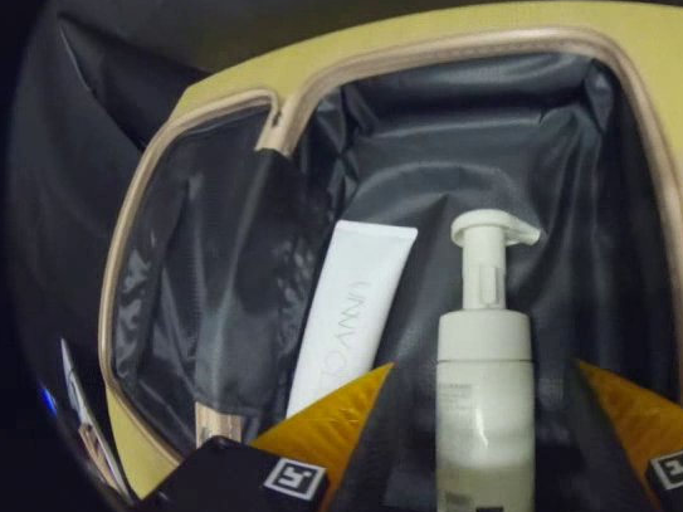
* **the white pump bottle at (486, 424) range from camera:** 12.7 centimetres
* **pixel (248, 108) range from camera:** 31.8 centimetres
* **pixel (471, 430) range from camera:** 12.8 centimetres
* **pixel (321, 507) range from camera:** 7.7 centimetres
